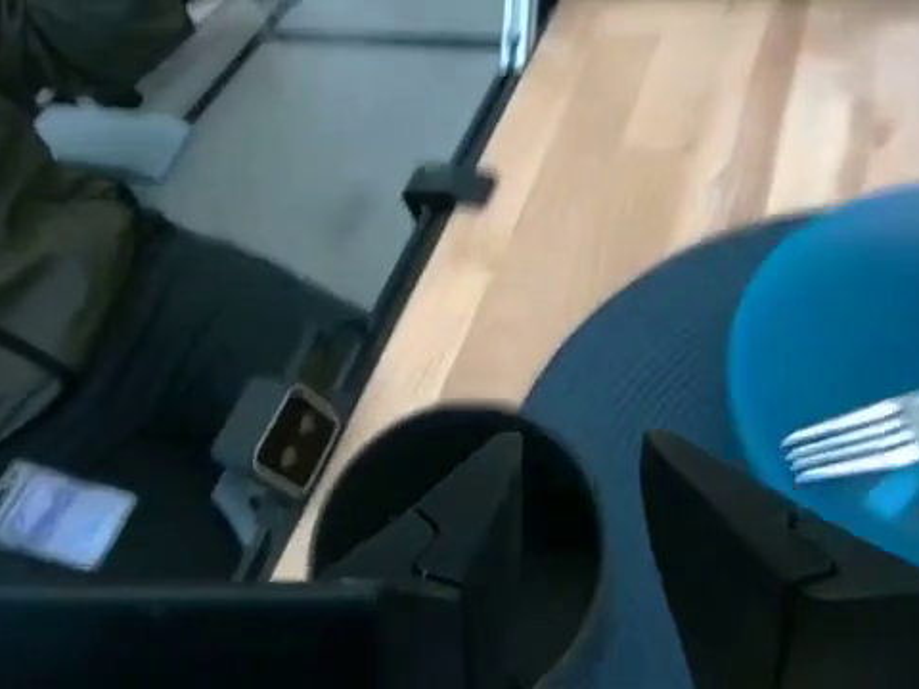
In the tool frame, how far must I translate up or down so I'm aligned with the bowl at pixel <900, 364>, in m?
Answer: In gripper coordinates, the vertical correction needed to align with the bowl at pixel <900, 364> is 0.048 m down.
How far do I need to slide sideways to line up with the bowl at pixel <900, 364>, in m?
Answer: The lateral offset of the bowl at pixel <900, 364> from the gripper fingertips is 0.160 m right.
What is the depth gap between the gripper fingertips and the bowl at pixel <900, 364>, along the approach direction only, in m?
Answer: The bowl at pixel <900, 364> lies ahead of the gripper tips, along the gripper axis, by 0.159 m.
